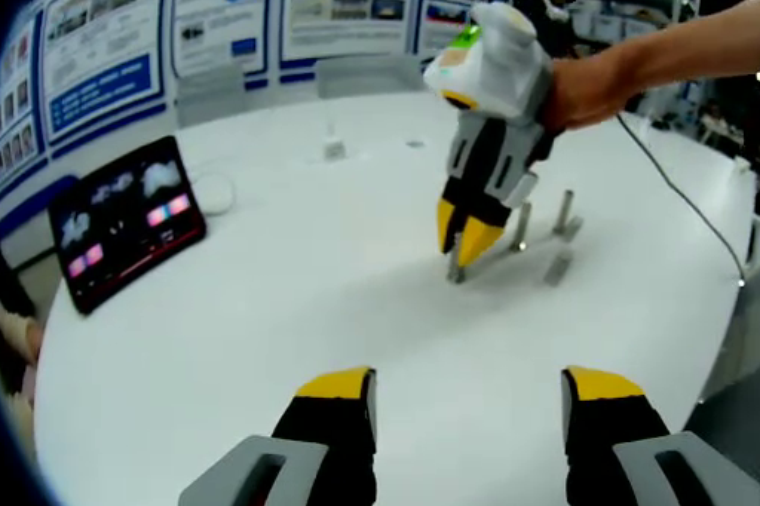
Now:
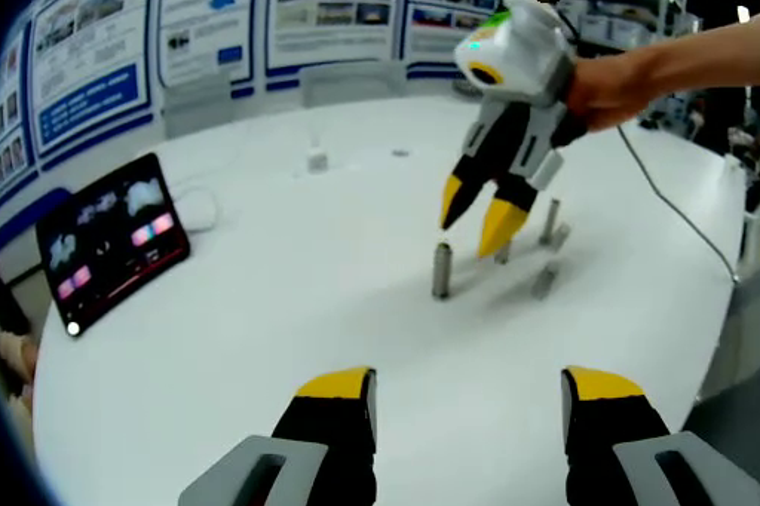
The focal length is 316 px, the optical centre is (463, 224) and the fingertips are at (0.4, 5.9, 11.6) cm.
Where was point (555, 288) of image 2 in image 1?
[567, 277]
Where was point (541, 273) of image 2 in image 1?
[553, 262]
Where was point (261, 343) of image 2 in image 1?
[271, 328]
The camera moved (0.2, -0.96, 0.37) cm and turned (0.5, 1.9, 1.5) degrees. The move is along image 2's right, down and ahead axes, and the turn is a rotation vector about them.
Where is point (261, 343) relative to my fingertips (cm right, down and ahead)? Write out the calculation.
Match in image 1: (271, 328)
Lens distortion: too large to triangulate
Depth ≈ 21.1 cm
Right of the camera ≈ -16.9 cm
Down from the camera ≈ 10.0 cm
Offset = (right, down, depth) - fingertips = (-16.9, 10.0, 21.1) - (0.4, 5.9, 11.6) = (-17.3, 4.1, 9.5) cm
Between the fingers? no
